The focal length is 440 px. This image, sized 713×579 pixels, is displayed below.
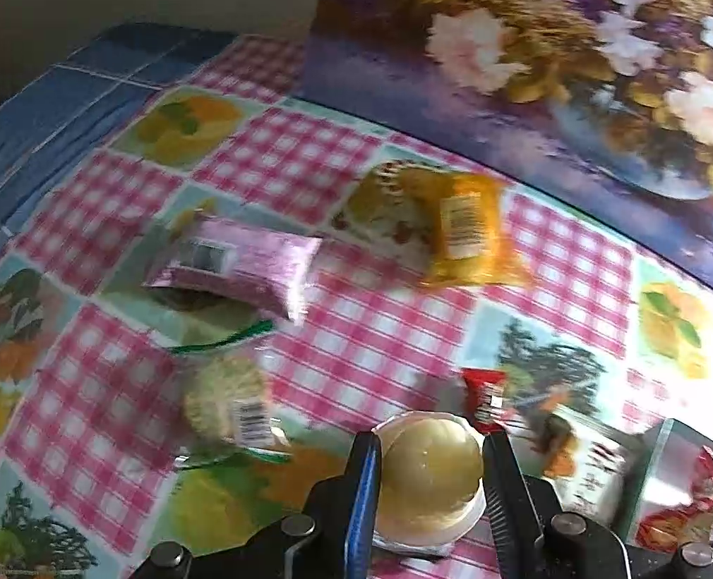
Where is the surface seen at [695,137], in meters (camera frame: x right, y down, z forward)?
(0.270, -0.137, 0.261)

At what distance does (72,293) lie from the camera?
0.876ft

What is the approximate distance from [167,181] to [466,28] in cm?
27.2

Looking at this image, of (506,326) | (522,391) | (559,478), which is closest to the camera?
(559,478)

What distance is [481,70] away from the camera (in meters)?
0.319

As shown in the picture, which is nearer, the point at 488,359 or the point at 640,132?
the point at 488,359

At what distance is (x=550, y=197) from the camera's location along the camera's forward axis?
0.355 m

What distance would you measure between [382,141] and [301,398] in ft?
0.791

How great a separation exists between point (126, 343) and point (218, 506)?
119mm

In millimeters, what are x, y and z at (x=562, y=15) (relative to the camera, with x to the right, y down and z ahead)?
(148, -222, 262)

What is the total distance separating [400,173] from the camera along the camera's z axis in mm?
350

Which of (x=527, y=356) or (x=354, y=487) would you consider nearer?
(x=354, y=487)

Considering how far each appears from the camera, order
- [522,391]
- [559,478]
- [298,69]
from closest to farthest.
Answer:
1. [559,478]
2. [522,391]
3. [298,69]

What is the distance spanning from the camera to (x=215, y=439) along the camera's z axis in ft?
0.673

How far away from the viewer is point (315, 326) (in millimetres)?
267

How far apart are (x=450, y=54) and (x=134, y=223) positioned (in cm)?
28.6

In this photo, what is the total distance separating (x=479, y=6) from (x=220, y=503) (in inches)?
15.34

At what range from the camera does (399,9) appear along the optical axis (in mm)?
315

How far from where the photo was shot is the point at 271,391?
0.241 m

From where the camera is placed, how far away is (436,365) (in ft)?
0.844

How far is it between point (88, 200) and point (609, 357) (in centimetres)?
43.3

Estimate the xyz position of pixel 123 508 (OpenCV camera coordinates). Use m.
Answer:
(-0.136, 0.116, 0.195)

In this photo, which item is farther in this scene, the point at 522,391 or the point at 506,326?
the point at 506,326
